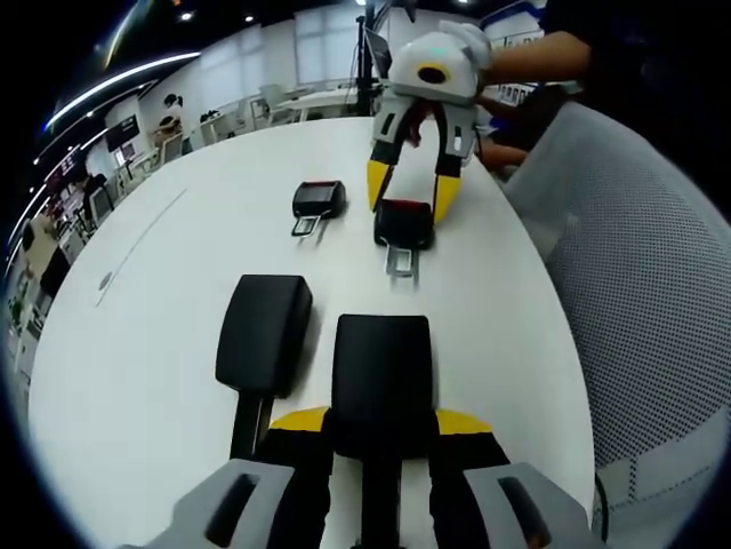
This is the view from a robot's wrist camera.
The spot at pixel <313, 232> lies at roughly 8.5 in from the camera.
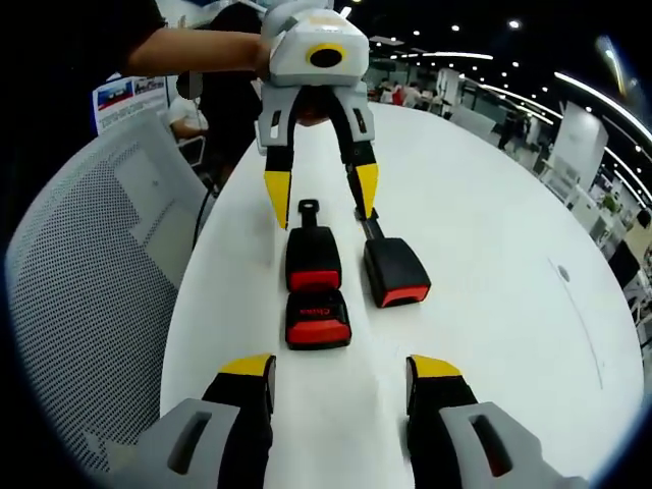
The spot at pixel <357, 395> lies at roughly 5.6 in from the camera.
